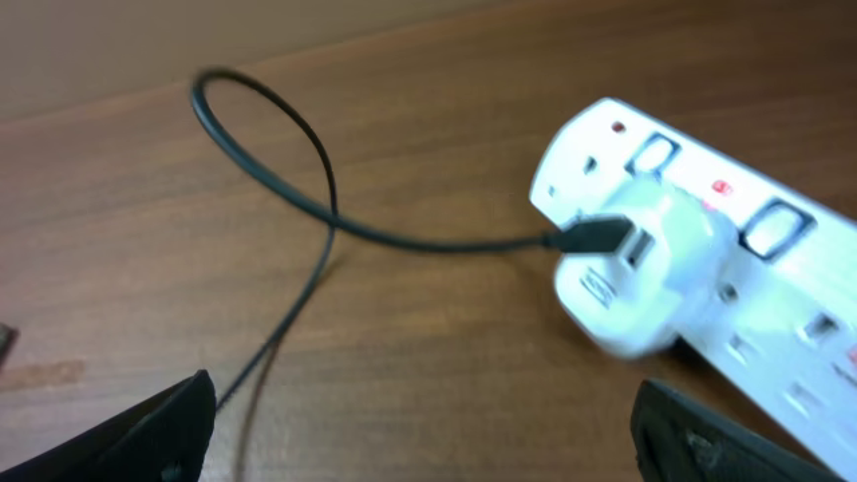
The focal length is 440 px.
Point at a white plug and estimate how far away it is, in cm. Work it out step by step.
Location: (630, 293)
Endpoints: (593, 339), (697, 199)
Apparent size = √((697 - 593)² + (339 - 199)²) = 174 px
Actual size ≈ 6.5 cm
Depth = focal length · actual size / apparent size = 440 · 6.5 / 174 = 16.4 cm
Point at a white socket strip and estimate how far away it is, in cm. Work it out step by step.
Location: (774, 335)
Endpoints: (680, 337), (802, 197)
Apparent size = √((802 - 680)² + (337 - 197)²) = 186 px
Actual size ≈ 6.7 cm
Depth = focal length · actual size / apparent size = 440 · 6.7 / 186 = 15.8 cm
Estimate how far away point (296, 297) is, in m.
0.251
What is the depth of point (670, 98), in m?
0.298
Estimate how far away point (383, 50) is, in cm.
44.8
